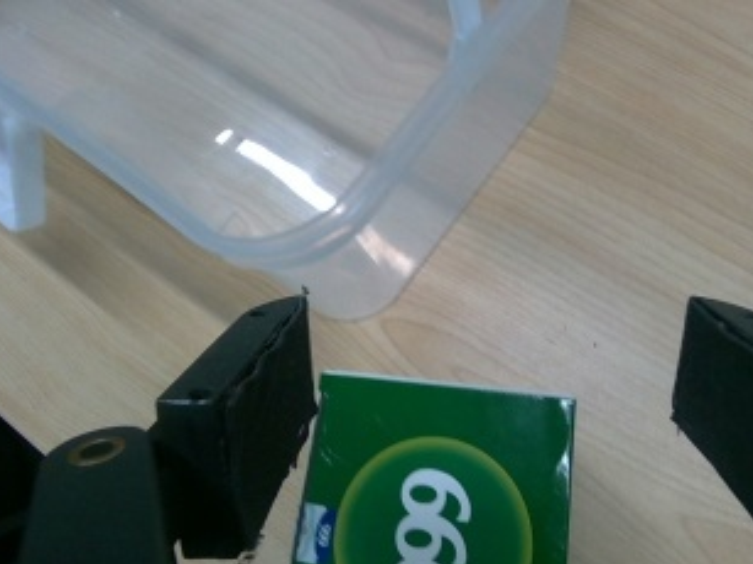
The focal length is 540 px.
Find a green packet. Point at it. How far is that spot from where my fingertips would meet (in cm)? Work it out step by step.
Where the fingertips would meet: at (490, 325), depth: about 11.2 cm
Green packet: at (435, 501), depth: about 14.5 cm
Ahead = object depth - fingertip depth = 14.5 - 11.2 = 3.3 cm
Right of the fingertips: about -1.2 cm
Down from the fingertips: about 5.0 cm
Distance = sqrt(ahead^2 + right^2 + down^2) = sqrt(3.3^2 + (-1.2)^2 + 5.0^2) = 6.1 cm
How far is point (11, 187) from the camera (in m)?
0.196
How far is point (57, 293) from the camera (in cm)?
25.6
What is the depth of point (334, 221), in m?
0.146
